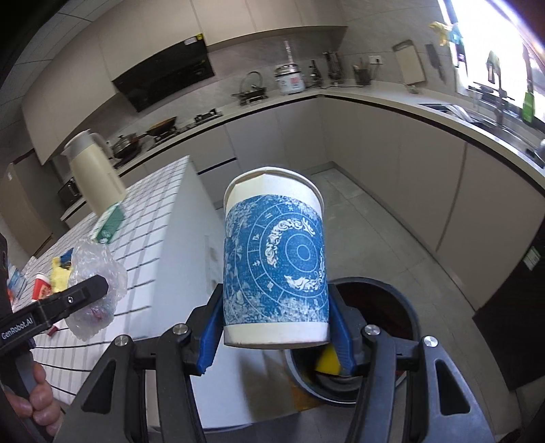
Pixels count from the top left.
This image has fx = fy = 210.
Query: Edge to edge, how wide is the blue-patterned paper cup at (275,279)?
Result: 2.0 inches
